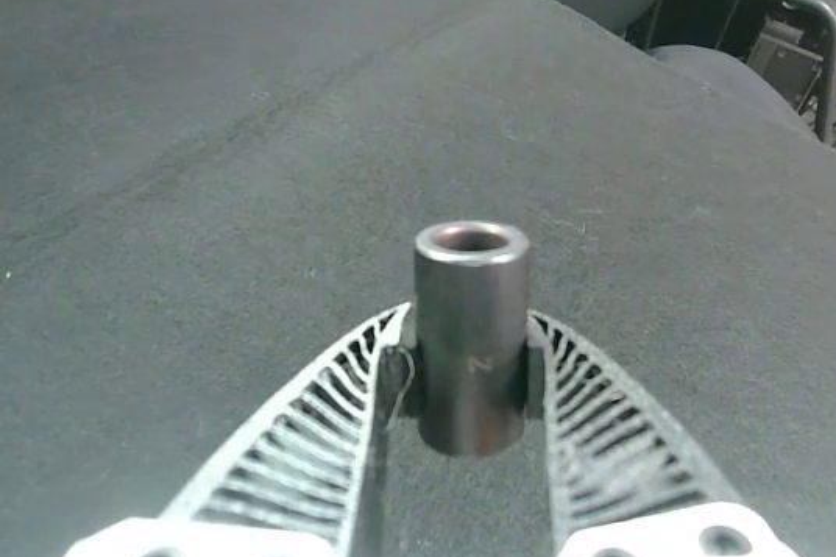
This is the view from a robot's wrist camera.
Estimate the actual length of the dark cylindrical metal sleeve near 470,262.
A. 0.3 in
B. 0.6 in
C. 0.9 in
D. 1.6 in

D.

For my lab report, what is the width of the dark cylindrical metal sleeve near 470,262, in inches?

0.7 in

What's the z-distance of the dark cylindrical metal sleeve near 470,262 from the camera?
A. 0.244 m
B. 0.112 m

B.

